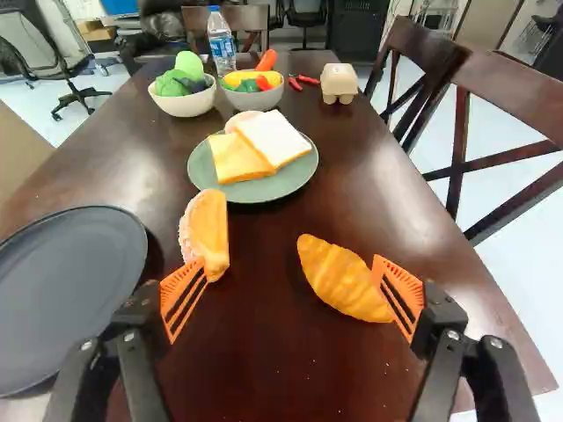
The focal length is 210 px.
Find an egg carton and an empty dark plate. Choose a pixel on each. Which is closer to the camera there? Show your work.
Egg carton: pixel (339, 81), depth: about 53.7 cm
Empty dark plate: pixel (66, 281), depth: about 27.2 cm
Comparison: 27.2 < 53.7
Closer to the camera: empty dark plate
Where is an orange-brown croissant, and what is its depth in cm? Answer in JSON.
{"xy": [342, 280], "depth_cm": 23.3}
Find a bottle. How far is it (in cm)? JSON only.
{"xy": [221, 42], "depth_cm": 53.8}
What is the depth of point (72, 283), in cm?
27.0
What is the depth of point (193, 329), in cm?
24.2
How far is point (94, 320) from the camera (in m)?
0.24
